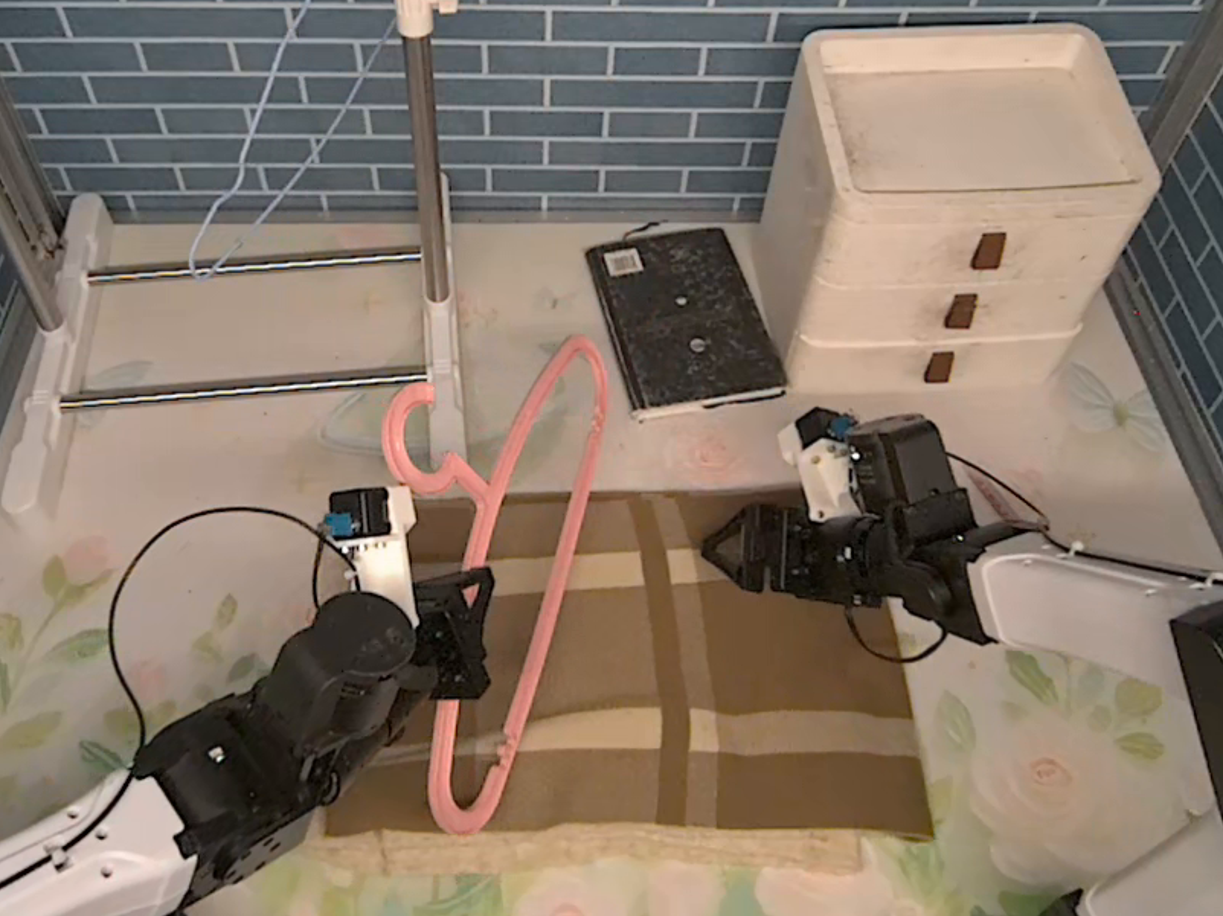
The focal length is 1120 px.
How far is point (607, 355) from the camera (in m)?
1.111
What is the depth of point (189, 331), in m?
1.125
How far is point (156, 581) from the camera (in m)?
0.960
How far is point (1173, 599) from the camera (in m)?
0.537
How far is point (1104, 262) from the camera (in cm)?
97.0
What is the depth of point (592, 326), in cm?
113.3
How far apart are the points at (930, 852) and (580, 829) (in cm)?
25.9
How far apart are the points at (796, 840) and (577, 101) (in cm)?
70.4
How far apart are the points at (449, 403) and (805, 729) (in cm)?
40.9
